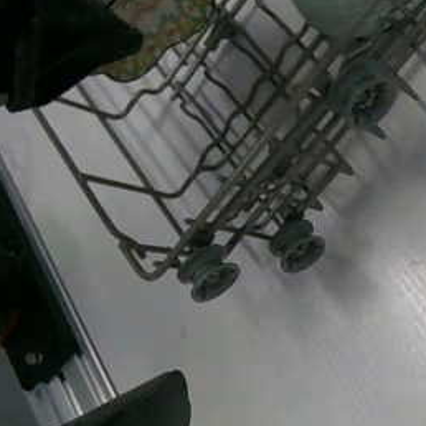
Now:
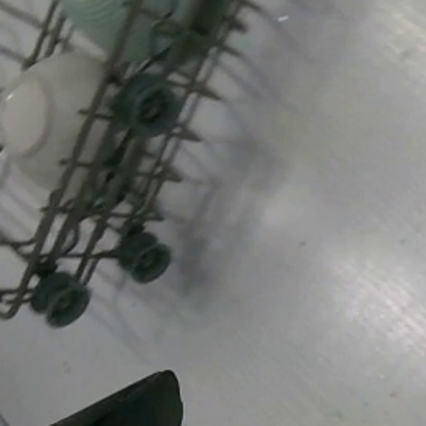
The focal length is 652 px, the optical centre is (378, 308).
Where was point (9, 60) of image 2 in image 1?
hidden
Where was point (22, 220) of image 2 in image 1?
[168, 169]
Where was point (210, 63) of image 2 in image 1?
[417, 59]
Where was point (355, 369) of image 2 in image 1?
out of view
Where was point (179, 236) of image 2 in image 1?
[341, 233]
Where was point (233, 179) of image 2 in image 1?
[415, 187]
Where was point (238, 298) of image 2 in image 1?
[390, 312]
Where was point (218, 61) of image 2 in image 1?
out of view
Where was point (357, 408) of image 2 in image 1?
out of view
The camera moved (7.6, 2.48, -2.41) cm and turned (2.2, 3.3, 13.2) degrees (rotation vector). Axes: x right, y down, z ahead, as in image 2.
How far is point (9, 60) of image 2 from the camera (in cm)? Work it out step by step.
In image 1: hidden, so can't triangulate
Estimated depth ≈ 48.7 cm
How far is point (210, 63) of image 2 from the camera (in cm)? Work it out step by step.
In image 1: (417, 59)
Lens distortion: small
Without the rotation = (417, 59) rotated by (-2.2, -3.3, -13.2) degrees = (325, 89)
Disparity in x = 325 - 210 = 115 px
Pixels from centre = 325 - 378 = -53 px
Depth = (focal length * move right - pixels from centre * move ahead) / disparity = (652 * 7.6 - (-53) * (-2.41)) / 115 = (4955.2 - 127.73) / 115 = 4827.47 / 115 = 42.0 cm
